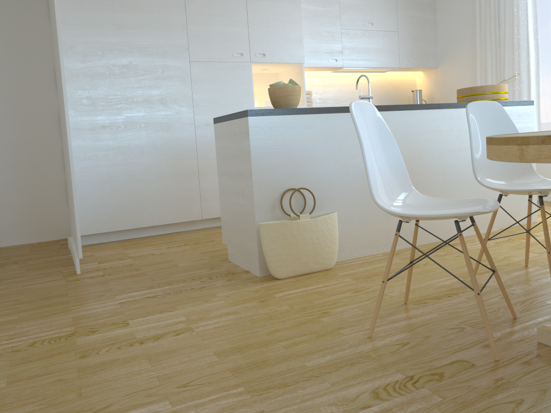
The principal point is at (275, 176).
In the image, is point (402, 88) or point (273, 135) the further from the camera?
point (402, 88)

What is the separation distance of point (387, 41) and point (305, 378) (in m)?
4.75

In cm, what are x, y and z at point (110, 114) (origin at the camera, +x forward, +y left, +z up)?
(404, 140, 53)

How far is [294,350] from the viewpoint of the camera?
1.72m

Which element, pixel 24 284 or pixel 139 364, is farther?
pixel 24 284

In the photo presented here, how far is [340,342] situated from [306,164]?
4.15 feet

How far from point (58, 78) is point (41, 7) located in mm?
1393

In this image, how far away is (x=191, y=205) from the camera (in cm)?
437

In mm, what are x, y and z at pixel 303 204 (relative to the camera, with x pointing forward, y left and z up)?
(2820, -164, -164)

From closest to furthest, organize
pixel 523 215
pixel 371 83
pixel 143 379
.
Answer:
pixel 143 379 < pixel 523 215 < pixel 371 83

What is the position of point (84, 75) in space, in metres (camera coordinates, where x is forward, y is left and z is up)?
(3.94, 1.58, 0.84)

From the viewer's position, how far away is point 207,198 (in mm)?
4434

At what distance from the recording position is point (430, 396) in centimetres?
136

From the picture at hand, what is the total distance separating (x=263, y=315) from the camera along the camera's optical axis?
2.09m

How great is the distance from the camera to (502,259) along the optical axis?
8.97ft

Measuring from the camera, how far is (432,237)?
3273 mm

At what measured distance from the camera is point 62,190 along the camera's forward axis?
445cm

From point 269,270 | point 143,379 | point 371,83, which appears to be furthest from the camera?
point 371,83

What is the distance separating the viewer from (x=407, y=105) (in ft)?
10.3

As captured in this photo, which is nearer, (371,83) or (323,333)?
(323,333)

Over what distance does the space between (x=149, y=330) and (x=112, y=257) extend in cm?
162

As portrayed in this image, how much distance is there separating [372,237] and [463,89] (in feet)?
5.06

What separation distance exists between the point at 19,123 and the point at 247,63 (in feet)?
7.02
